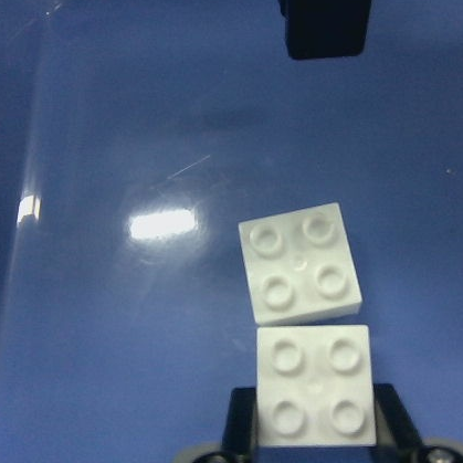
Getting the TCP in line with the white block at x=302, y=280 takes 0.00 m left and 0.04 m up.
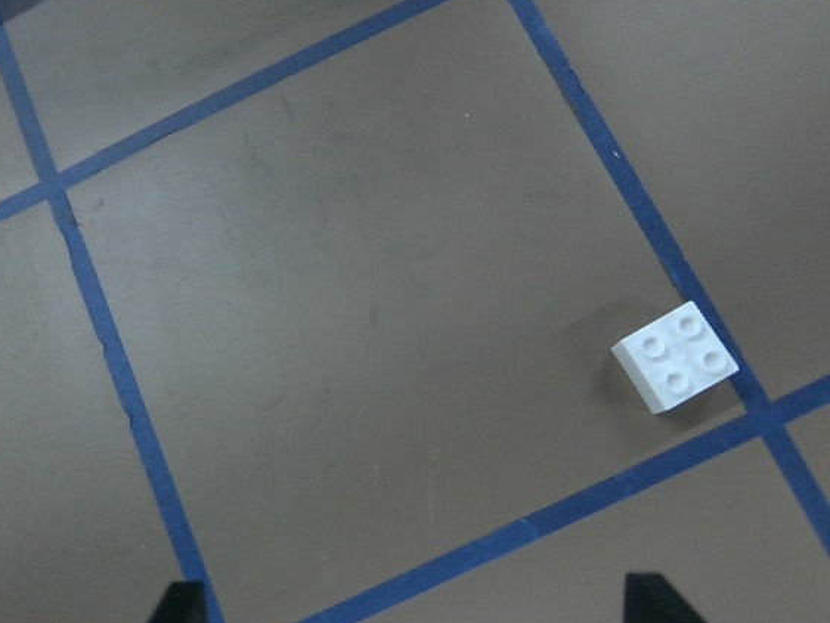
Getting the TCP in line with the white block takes 0.11 m right and 0.04 m up.
